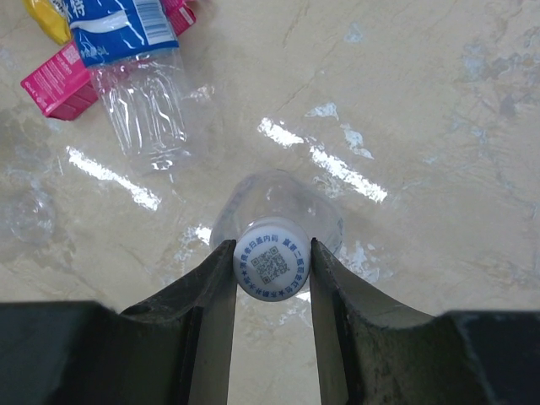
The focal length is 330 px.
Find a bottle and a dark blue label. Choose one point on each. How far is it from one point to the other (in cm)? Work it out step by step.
Bottle: pixel (126, 41), depth ≈ 23.7 cm
Dark blue label: pixel (113, 29), depth ≈ 23.3 cm
Difference in the image plane ≈ 1.0 cm
Depth difference = 23.7 − 23.3 = 0.4 cm
Straight-line distance = √(difference in the image plane² + depth difference²) = √(1.0² + 0.4²) = 1.1 cm
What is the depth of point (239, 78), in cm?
30.7
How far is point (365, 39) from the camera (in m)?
0.296
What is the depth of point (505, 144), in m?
0.303
